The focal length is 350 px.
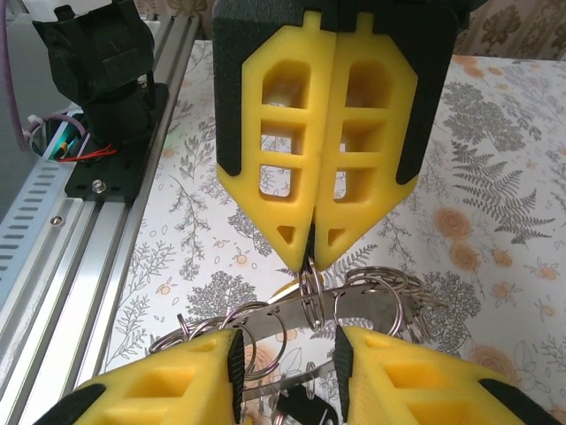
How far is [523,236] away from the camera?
36.0cm

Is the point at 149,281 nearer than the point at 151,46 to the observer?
Yes

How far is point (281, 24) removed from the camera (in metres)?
0.07

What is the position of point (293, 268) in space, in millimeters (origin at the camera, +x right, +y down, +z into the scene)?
(2, 16, 98)

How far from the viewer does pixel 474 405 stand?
56mm

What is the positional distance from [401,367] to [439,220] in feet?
1.08

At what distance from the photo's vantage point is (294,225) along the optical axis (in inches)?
3.61

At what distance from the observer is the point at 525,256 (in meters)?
0.34

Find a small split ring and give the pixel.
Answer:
(311,292)

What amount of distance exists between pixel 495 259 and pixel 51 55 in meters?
0.45

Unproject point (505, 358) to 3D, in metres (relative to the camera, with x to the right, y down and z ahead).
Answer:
(0.183, 0.121, 0.283)

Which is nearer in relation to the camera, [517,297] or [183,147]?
[517,297]

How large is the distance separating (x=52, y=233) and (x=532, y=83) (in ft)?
2.28

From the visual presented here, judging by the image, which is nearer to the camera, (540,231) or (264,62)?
(264,62)

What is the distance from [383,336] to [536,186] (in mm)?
431

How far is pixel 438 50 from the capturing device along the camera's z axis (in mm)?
75

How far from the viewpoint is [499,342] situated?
0.954 ft

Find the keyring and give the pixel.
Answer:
(371,305)

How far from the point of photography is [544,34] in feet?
2.11
